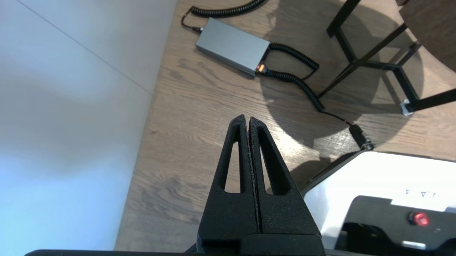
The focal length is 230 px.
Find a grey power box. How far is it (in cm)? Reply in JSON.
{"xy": [238, 48], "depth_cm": 77.4}
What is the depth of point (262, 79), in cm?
82.3
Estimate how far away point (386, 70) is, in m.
0.753
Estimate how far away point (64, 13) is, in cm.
38.5
